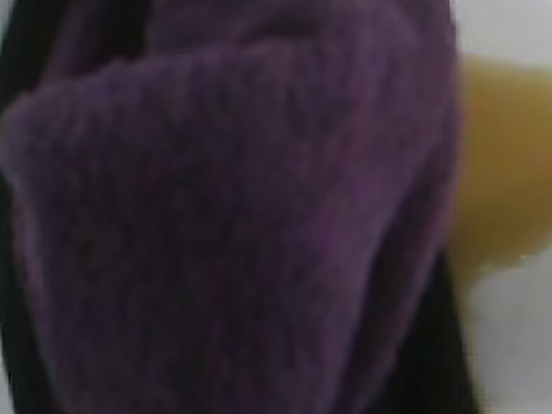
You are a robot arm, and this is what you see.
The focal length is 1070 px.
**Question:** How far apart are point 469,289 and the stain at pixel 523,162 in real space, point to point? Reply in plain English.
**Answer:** The distance is about 16mm.

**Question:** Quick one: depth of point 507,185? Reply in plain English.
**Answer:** The camera is 121mm from point 507,185.

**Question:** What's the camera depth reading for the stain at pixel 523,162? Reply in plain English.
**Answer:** Around 120mm.

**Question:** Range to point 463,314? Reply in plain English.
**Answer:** The depth is 124mm.

